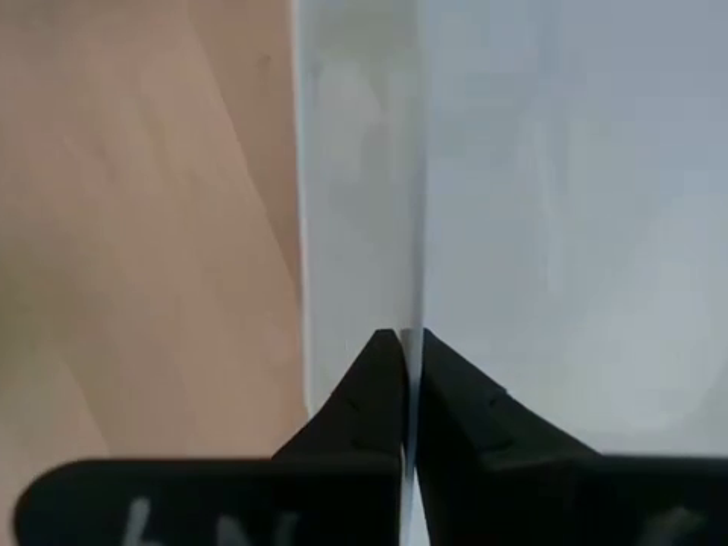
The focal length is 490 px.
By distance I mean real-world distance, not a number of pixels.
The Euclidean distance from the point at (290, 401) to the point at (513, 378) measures 12.6 cm.
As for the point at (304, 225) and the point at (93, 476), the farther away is the point at (304, 225).
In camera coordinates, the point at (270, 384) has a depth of 27.7 cm.
